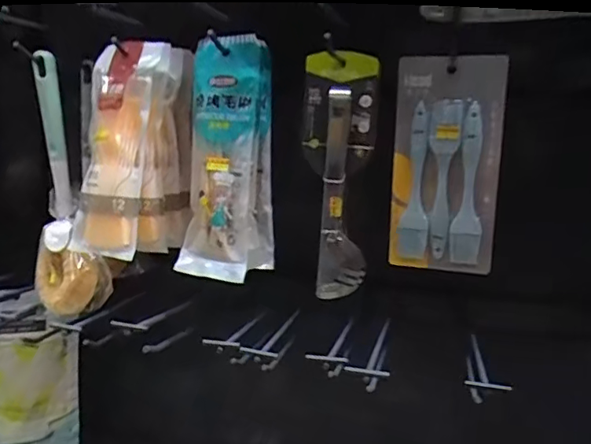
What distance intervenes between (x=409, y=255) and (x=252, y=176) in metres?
0.198

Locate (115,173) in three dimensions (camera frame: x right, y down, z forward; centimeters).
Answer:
(-18.0, -4.8, 54.1)

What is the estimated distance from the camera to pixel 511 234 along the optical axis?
0.716 metres

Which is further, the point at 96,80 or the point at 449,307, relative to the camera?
the point at 449,307

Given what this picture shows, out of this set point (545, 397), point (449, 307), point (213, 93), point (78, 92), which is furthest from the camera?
point (545, 397)

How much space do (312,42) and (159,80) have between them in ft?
0.534

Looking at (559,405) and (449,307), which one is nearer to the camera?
(449,307)

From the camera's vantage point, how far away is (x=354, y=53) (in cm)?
57.3

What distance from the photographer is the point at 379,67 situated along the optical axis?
551 millimetres

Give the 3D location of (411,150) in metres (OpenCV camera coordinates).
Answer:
(0.132, -0.081, 0.618)

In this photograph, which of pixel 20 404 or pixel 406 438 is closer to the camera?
pixel 20 404

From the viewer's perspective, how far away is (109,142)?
551mm

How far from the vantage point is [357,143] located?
579mm

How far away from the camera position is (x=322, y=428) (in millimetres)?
1057

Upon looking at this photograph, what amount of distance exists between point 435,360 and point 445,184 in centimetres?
41.3

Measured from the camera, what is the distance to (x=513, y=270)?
2.519ft

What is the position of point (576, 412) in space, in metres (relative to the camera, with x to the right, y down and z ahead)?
(0.462, 0.312, 0.889)

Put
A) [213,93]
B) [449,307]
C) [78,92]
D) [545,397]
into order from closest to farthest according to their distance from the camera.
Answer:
[213,93]
[78,92]
[449,307]
[545,397]

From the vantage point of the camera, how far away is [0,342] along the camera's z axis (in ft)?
2.609

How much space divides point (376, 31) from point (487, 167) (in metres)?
0.189

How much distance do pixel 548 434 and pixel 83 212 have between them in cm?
83.0

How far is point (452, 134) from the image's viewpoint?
0.570 m

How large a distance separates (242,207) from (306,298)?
349mm
